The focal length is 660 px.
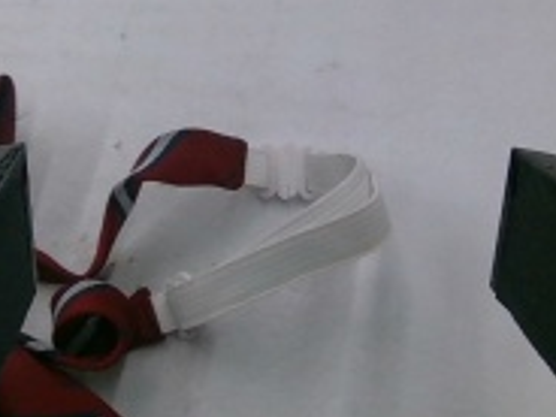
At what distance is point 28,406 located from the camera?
0.499 ft

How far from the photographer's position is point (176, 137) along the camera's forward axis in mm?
163

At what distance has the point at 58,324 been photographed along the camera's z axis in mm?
161

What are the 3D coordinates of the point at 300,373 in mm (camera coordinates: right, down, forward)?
(5, 40, 167)

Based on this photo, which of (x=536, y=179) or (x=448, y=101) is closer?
(x=536, y=179)

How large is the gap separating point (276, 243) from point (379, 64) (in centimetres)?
7.9

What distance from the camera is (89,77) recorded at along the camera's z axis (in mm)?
208

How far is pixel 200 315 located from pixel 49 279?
0.174 feet

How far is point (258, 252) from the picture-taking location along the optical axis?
0.484 feet

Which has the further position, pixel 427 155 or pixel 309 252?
pixel 427 155

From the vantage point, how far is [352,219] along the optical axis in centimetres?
14.5

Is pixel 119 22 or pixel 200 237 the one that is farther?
pixel 119 22

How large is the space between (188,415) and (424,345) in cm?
6.0

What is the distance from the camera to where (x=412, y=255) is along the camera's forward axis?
176 millimetres

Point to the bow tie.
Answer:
(13,412)

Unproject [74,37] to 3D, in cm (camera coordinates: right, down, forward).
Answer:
(-7.0, -5.9, 21.5)

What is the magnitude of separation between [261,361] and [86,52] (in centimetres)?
11.7

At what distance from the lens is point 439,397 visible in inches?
6.39
